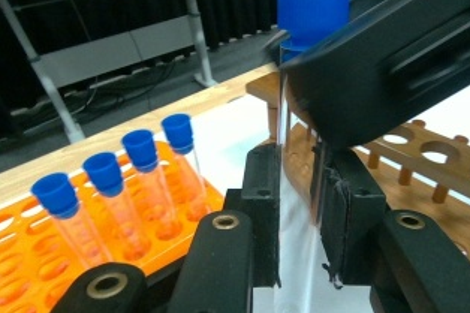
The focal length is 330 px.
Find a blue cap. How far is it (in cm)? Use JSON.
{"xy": [101, 166], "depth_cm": 15.8}
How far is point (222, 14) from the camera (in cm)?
226.4
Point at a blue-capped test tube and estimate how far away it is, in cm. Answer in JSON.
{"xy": [138, 144], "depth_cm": 16.6}
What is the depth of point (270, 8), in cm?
250.0
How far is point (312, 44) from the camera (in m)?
0.065
